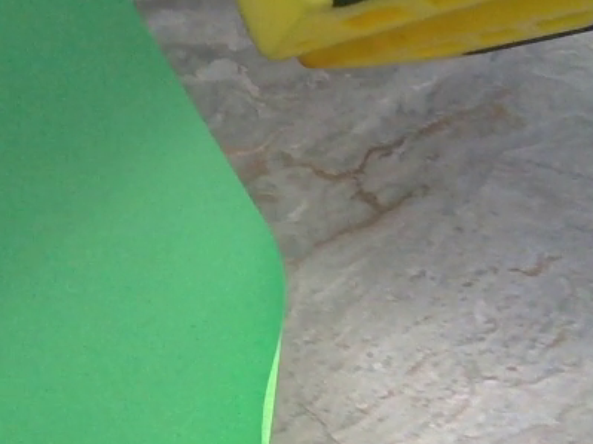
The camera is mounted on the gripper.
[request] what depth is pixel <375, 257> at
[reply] 16.8 centimetres.
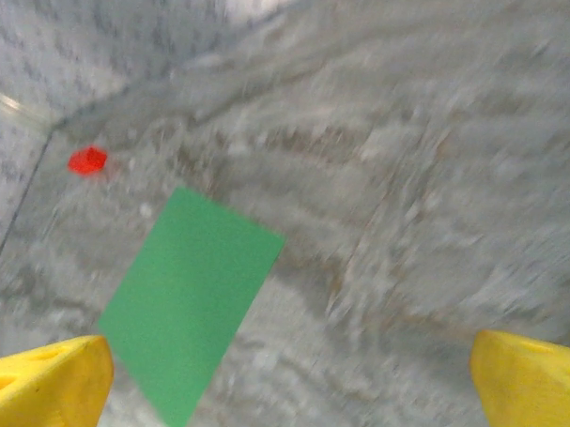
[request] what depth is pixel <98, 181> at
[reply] 58.9 centimetres.
